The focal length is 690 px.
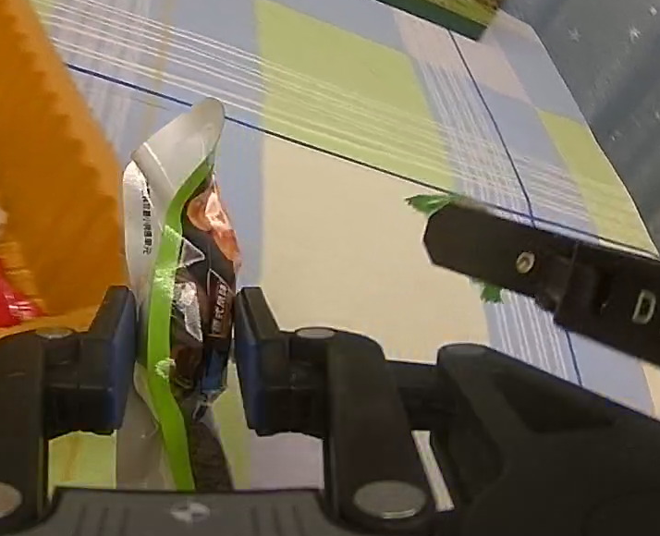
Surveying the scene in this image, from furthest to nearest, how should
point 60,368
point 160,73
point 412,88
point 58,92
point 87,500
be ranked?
1. point 412,88
2. point 160,73
3. point 58,92
4. point 60,368
5. point 87,500

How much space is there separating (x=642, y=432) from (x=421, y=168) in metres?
0.418

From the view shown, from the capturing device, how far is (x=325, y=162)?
43.8 centimetres

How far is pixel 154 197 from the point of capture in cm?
13.0

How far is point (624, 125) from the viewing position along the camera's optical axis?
1.153 meters

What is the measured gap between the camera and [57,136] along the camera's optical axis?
0.875ft

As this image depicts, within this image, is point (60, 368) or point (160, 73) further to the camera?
point (160, 73)

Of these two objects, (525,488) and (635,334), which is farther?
(635,334)

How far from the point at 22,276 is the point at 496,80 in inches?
20.37

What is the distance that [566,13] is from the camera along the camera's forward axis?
0.911 meters

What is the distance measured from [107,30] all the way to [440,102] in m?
0.284

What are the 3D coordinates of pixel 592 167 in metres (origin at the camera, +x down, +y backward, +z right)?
(-0.085, -0.628, 0.255)

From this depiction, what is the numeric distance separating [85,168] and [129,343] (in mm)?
156

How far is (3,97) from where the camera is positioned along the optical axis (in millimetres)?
291

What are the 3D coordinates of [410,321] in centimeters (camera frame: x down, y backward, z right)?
(3.0, -38.6, 4.6)

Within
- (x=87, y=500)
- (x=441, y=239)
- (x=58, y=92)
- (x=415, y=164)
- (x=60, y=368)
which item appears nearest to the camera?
(x=87, y=500)

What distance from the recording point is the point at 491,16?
0.678 meters

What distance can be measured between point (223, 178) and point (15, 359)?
0.301 meters

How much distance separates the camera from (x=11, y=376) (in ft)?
0.275

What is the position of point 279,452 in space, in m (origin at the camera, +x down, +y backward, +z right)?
(0.080, -0.293, -0.019)

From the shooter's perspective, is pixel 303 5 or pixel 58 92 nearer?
pixel 58 92

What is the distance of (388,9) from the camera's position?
2.116 feet

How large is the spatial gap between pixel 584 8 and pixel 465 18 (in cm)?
34.2
